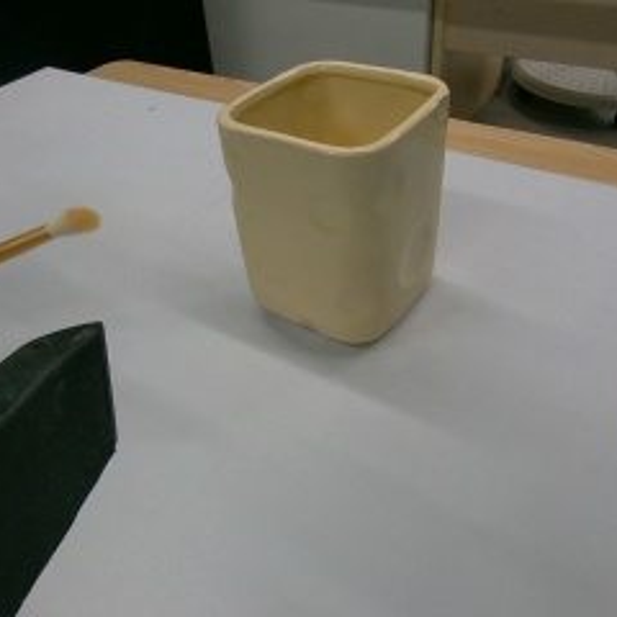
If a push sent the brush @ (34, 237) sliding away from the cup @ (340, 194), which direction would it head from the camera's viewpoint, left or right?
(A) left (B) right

A

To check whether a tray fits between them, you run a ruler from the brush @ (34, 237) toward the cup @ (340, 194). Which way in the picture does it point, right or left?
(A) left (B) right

B

